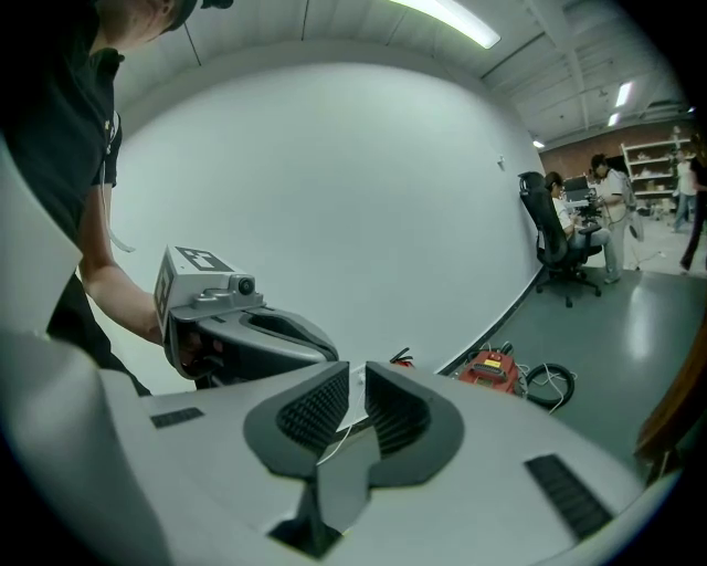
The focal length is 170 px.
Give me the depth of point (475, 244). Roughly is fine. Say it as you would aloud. ninety-three centimetres
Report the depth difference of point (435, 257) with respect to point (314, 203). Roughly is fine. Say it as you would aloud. nineteen centimetres
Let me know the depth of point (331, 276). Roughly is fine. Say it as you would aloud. seventy centimetres
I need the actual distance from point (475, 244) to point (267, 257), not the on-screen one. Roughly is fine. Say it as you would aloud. one hundred nineteen centimetres
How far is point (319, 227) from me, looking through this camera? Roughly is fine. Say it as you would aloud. sixty-seven centimetres
